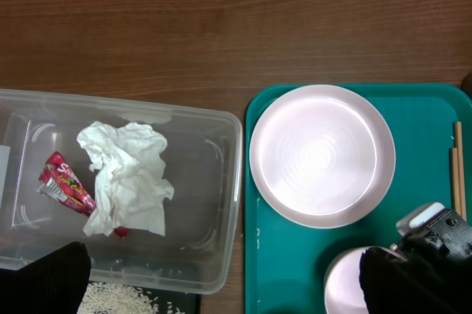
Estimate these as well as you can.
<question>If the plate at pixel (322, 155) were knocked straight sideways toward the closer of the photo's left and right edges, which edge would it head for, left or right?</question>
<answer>right</answer>
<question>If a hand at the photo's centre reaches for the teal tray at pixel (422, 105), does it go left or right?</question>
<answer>right</answer>
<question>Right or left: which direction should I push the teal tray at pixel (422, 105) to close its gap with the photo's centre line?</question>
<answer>left</answer>
